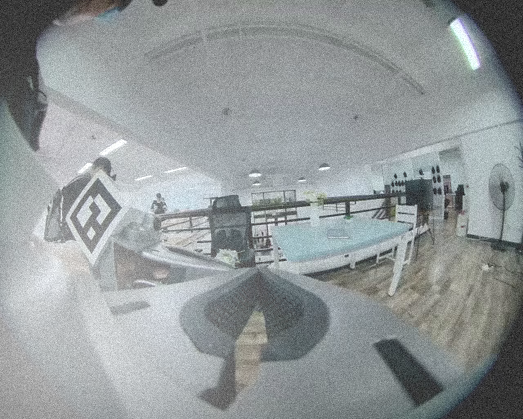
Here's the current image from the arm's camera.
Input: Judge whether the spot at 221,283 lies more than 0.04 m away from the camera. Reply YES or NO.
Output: YES.
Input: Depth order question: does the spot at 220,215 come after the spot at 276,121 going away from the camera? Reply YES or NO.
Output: NO.
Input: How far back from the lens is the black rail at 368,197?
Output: 1.54 m.
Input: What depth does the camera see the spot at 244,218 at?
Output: 1.30 m.
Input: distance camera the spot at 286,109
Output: 2.67 m.
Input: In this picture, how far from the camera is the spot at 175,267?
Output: 0.10 m.
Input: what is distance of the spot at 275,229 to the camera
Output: 1.22 m.
